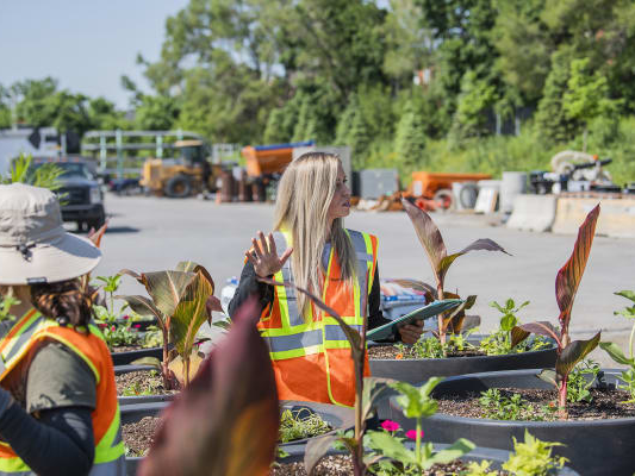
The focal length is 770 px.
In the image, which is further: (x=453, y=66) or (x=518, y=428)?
(x=453, y=66)

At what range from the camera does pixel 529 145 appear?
1179 inches

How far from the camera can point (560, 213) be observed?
607 inches

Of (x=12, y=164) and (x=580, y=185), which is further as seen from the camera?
(x=580, y=185)

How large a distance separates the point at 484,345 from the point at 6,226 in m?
2.85

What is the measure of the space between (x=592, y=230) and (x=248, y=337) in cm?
248

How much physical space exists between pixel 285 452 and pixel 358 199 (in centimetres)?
2373

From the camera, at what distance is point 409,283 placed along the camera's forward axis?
14.2 feet

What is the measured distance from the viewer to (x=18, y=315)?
1.73 m

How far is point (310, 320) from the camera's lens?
282 cm

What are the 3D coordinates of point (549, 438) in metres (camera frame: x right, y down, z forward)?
(0.78, 0.68, 2.58)

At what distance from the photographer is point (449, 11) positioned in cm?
3736

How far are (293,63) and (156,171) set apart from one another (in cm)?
1900

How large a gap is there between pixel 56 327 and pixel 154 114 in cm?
7484

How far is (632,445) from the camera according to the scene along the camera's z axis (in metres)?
2.63

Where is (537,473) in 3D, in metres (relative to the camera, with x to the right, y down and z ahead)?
(0.60, 0.64, 2.10)

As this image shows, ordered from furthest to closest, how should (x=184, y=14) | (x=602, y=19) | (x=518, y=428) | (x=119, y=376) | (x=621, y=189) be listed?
(x=184, y=14)
(x=602, y=19)
(x=621, y=189)
(x=119, y=376)
(x=518, y=428)

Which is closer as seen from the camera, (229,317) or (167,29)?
(229,317)

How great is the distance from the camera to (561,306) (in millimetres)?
3148

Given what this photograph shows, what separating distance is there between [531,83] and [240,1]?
104 feet

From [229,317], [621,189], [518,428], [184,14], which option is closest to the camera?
[518,428]

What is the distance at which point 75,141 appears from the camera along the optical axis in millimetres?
24540

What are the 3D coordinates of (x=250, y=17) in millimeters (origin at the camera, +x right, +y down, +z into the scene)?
(-5023, -16639, 57591)
